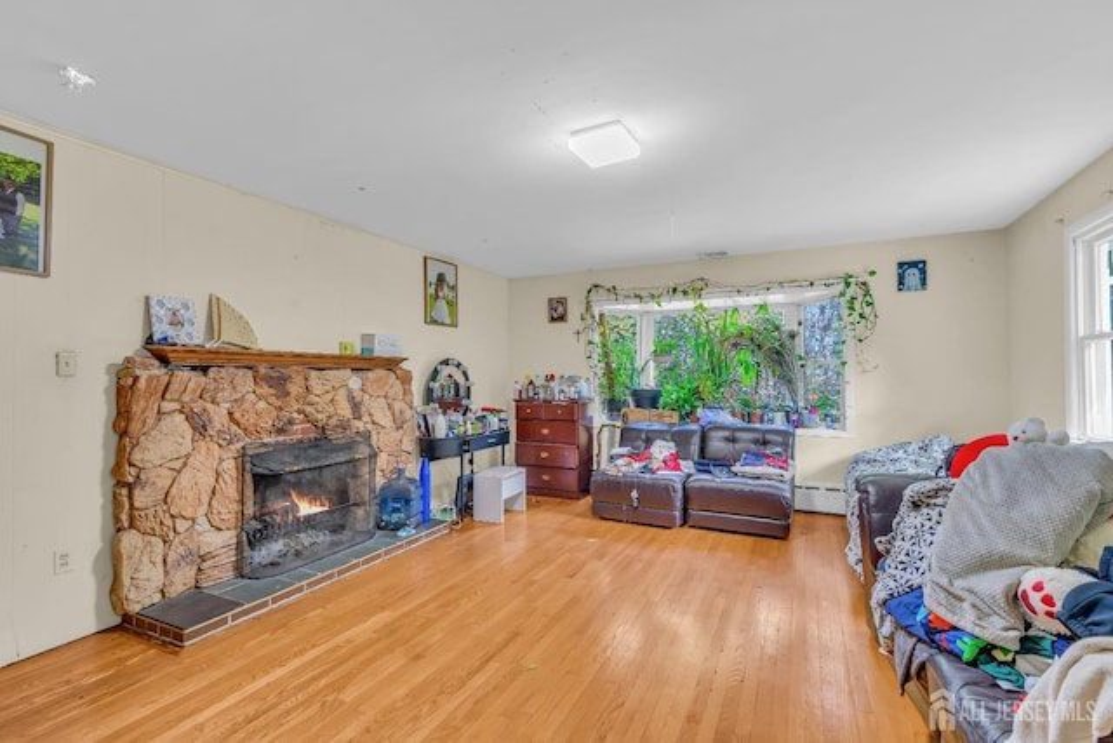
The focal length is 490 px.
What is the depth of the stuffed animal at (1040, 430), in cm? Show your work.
Endpoints: (1007, 433), (1068, 435)
Physical size ~ 26.6 cm
Apparent size = sqrt((1068 - 1007)**2 + (435 - 433)**2) = 61 px
Distance from the camera = focal length * physical size / apparent size = 490 * 26.6 / 61 = 213.7 cm
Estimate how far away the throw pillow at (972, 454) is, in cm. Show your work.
Endpoints: (947, 473), (1007, 435)
Physical size ~ 36.2 cm
Apparent size = sqrt((1007 - 947)**2 + (473 - 435)**2) = 71 px
Distance from the camera = focal length * physical size / apparent size = 490 * 36.2 / 71 = 249.8 cm
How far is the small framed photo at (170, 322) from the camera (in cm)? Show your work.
Endpoints: (148, 320), (197, 320)
Physical size ~ 27.9 cm
Apparent size = 197 - 148 = 49 px
Distance from the camera = focal length * physical size / apparent size = 490 * 27.9 / 49 = 279.0 cm
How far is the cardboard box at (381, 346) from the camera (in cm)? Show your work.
Endpoints: (359, 344), (403, 346)
Physical size ~ 35.4 cm
Apparent size = sqrt((403 - 359)**2 + (346 - 344)**2) = 44 px
Distance from the camera = focal length * physical size / apparent size = 490 * 35.4 / 44 = 394.2 cm
